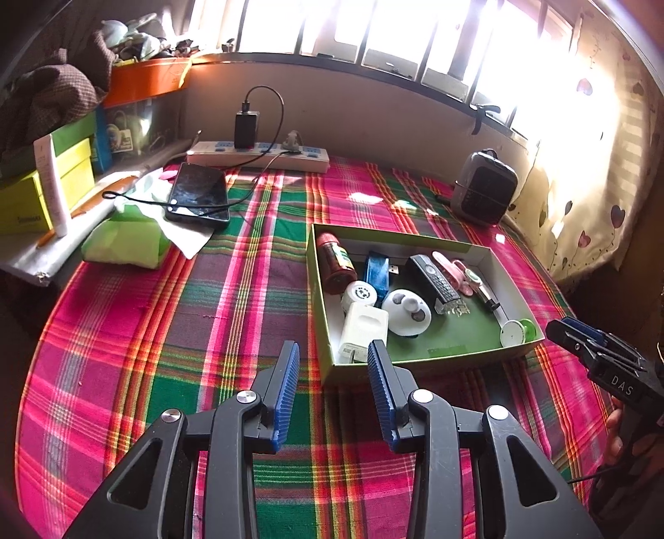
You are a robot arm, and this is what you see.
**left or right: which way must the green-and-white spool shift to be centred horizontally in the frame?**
left

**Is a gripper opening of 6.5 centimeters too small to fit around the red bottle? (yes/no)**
no

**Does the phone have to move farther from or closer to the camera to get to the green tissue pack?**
closer

